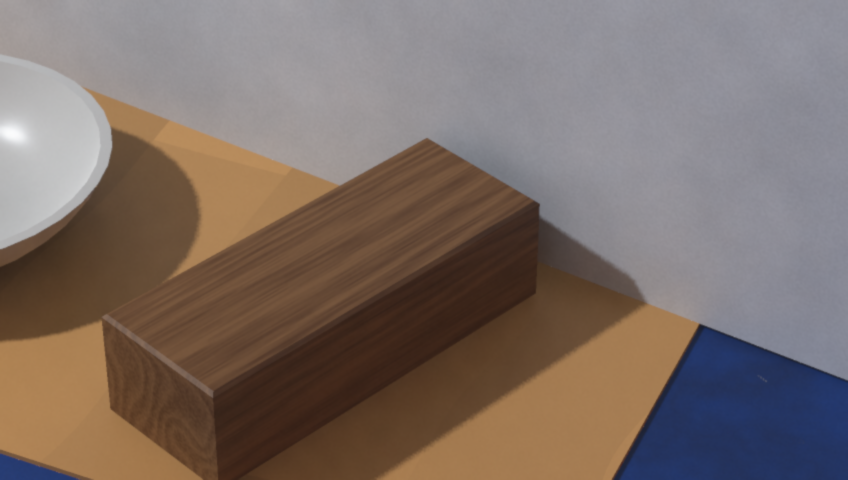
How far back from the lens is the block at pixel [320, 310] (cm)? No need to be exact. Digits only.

55

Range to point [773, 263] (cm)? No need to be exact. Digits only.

57

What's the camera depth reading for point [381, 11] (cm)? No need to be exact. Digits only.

60

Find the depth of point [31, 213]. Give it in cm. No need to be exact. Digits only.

62

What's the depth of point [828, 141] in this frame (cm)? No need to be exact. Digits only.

54

